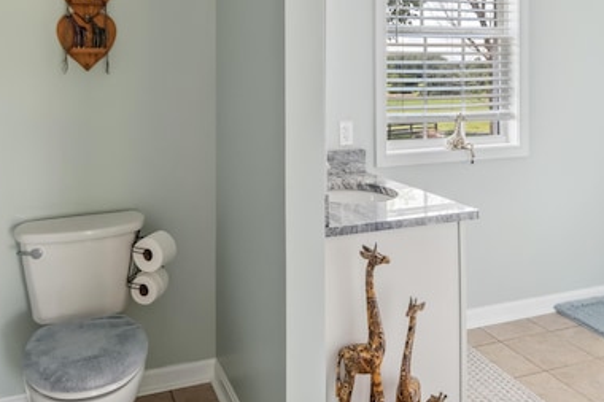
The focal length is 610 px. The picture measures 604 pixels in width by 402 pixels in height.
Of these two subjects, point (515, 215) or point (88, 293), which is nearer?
point (88, 293)

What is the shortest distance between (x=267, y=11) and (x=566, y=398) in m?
1.99

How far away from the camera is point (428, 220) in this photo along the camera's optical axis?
1927 millimetres

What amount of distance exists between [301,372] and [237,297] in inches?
23.7

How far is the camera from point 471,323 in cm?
330

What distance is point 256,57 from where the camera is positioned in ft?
6.46

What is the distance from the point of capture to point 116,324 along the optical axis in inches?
85.2

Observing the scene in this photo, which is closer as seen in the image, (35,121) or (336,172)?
(35,121)

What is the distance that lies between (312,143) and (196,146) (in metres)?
0.96

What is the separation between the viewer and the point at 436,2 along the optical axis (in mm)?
3004

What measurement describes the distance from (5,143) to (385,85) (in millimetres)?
1674

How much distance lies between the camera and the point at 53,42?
7.68ft

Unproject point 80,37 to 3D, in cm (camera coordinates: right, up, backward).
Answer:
(-85, 63, -233)

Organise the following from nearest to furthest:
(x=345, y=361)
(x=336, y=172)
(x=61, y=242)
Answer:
1. (x=345, y=361)
2. (x=61, y=242)
3. (x=336, y=172)

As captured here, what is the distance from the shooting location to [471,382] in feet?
8.91

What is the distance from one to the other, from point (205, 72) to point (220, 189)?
0.50 metres

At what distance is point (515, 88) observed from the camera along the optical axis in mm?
3211

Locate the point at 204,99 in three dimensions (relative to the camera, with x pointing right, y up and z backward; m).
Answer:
(-0.41, 0.43, -2.55)

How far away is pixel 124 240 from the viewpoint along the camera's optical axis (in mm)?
2362

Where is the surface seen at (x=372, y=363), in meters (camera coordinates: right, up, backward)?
(0.21, -0.46, -1.79)

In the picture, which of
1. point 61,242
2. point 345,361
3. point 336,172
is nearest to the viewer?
point 345,361

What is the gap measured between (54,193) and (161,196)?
402 mm

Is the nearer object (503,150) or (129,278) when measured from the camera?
(129,278)
